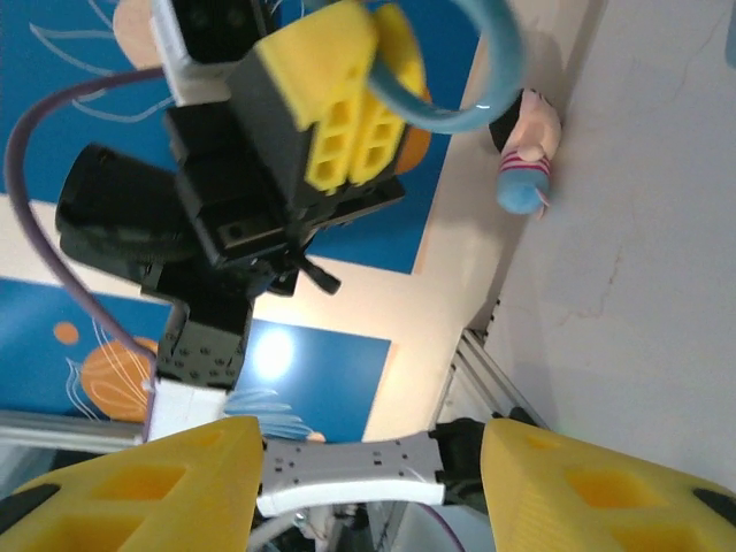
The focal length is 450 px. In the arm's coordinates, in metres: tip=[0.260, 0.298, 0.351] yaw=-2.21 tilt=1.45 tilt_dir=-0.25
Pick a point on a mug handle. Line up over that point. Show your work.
Mug handle: at (489, 86)
Spot straight below the gripper: right of the picture
Error right in the picture ~ 0.041 m, after correcting for the viewing angle (in raw pixels, the point is left of the landing spot)
Error up in the picture ~ 0.084 m
Picture right, in the arm's axes = (cos(yaw), sin(yaw)) = (cos(-2.21), sin(-2.21)) = (-0.597, -0.803)
Picture up, in the arm's axes = (-sin(yaw), cos(yaw)) = (0.803, -0.597)
Move = error right * picture right + error up * picture up = 0.041 * (-0.597, -0.803) + 0.084 * (0.803, -0.597) = (0.043, -0.083) m
Target = tip + move = (0.260, 0.298) + (0.043, -0.083) = (0.303, 0.215) m
Distance to move = sqrt(0.043**2 + (-0.083)**2) = 0.093 m
Lined up before moving (within 0.02 m)? 0.093 >= 0.02, so no
